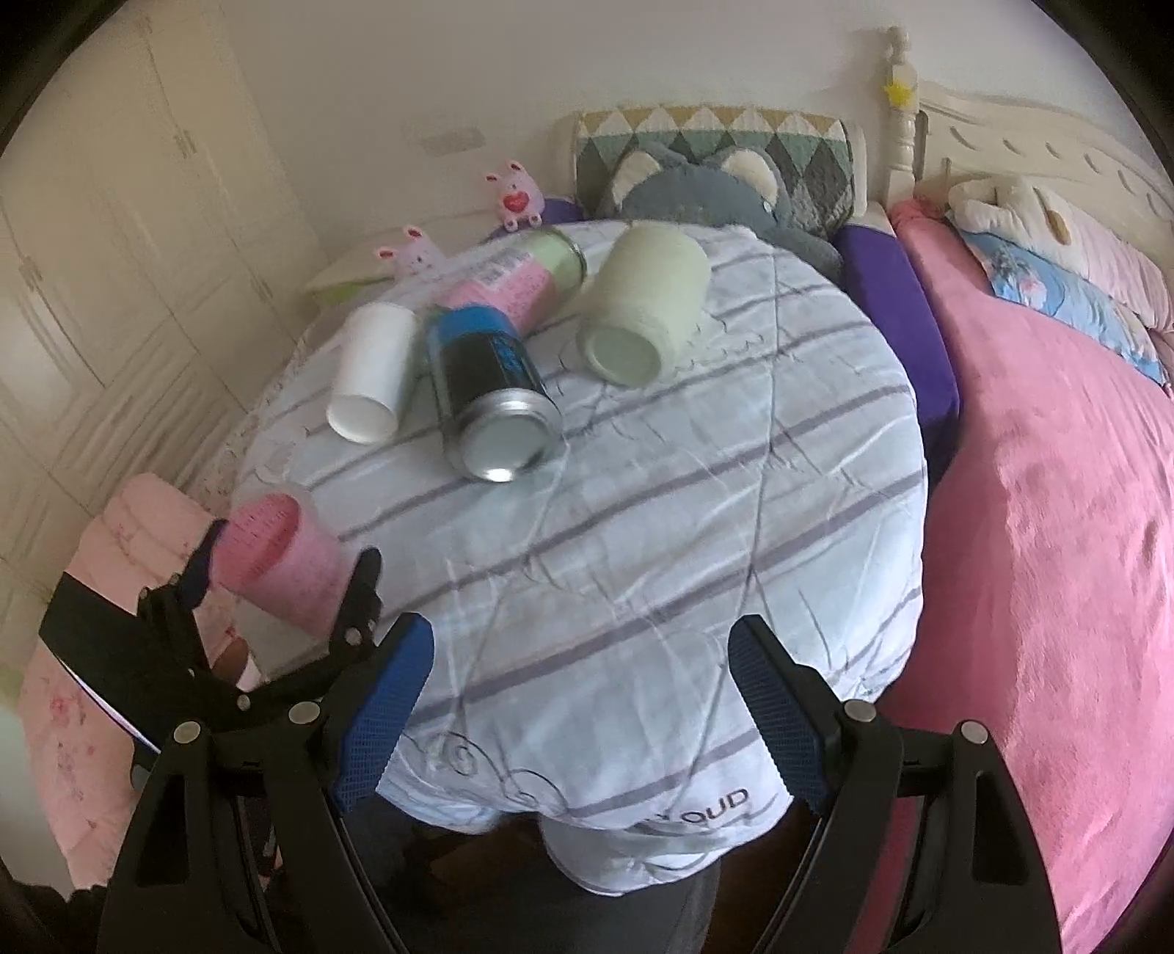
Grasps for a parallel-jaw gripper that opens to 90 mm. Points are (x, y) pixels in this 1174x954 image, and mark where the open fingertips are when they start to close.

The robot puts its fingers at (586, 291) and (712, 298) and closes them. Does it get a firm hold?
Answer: Yes

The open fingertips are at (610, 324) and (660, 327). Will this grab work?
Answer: No

